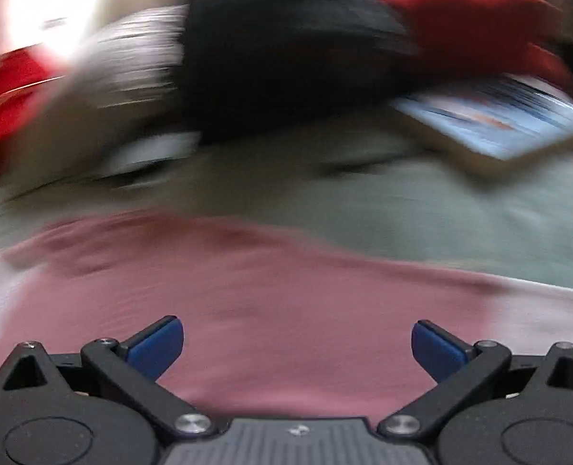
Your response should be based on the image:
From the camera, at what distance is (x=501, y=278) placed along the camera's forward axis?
231 millimetres

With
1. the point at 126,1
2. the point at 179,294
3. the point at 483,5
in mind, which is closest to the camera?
the point at 179,294

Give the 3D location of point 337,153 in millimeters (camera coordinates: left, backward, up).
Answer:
(-60, -410, 94)

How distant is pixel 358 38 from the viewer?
35.1 centimetres

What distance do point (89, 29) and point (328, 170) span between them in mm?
2409

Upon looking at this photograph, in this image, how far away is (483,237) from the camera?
0.884 feet

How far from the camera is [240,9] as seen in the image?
381mm

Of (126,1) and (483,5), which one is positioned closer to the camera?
(483,5)

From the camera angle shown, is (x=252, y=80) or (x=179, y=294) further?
(x=252, y=80)

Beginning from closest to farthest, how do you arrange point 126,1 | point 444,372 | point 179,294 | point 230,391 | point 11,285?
point 444,372 → point 230,391 → point 179,294 → point 11,285 → point 126,1

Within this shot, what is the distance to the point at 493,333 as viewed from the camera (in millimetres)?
198

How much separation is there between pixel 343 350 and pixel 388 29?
1.140 ft

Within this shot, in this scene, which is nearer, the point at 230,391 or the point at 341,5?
the point at 230,391

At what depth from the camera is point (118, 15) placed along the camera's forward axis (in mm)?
2021

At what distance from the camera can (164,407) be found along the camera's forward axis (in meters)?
0.06

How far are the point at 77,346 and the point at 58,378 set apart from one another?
0.23 m

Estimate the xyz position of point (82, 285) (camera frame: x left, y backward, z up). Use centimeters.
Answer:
(20.6, -31.2, -5.2)

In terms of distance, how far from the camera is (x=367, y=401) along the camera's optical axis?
0.587 ft

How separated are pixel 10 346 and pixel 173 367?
0.21 m

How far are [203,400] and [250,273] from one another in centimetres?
10.6

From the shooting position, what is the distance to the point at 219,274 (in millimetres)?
275

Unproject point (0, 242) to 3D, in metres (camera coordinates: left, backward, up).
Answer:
(0.491, -0.463, -0.013)

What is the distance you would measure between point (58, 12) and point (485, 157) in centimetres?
239.3
